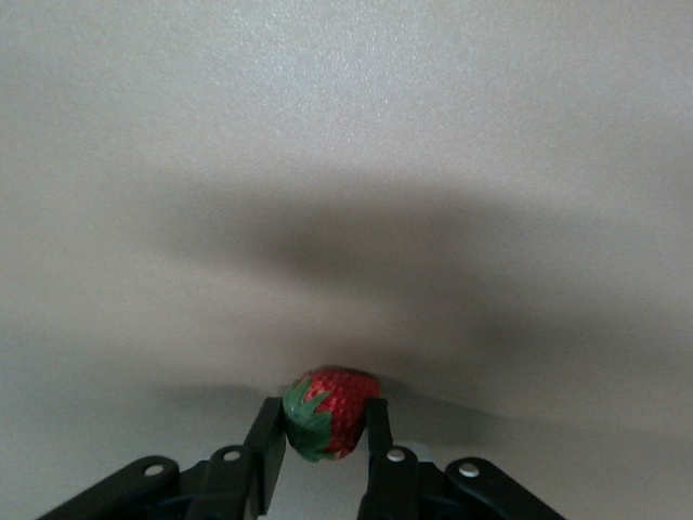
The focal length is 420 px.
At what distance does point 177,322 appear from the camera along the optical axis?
0.522ft

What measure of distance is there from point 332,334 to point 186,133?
87 mm

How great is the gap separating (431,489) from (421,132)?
106 millimetres

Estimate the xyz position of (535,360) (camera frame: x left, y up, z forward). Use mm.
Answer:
(-71, -36, 159)

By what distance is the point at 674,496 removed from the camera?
175mm

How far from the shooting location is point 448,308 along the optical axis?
0.505ft

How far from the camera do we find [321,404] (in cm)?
14.7

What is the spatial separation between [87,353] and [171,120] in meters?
0.097

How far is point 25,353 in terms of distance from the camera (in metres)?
0.165

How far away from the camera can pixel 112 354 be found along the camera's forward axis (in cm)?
16.4

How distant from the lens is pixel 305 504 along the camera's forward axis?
0.597ft

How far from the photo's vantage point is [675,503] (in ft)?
0.578

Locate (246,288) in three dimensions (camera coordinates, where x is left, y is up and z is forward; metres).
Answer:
(0.038, -0.009, 0.155)

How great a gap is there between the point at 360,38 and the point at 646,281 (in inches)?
5.13

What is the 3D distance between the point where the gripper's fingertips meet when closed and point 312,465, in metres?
0.025

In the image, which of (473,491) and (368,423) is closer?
(473,491)

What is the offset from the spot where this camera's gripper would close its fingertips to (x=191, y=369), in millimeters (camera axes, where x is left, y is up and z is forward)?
(52, 21, 0)

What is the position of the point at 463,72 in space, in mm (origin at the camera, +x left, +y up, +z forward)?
(-36, 61, 132)

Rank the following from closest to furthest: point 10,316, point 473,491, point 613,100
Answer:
point 473,491, point 613,100, point 10,316

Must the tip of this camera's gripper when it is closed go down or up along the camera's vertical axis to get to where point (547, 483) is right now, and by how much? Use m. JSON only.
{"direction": "down", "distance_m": 0.030}

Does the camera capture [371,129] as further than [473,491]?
Yes

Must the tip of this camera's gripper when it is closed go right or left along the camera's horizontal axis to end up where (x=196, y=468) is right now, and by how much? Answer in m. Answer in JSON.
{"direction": "left", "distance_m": 0.034}

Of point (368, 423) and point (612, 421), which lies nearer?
point (368, 423)

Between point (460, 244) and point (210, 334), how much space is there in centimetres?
9.9

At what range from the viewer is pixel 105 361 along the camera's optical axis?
0.165m

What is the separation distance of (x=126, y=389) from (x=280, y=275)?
0.081 meters

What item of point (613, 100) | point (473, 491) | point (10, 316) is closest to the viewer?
point (473, 491)
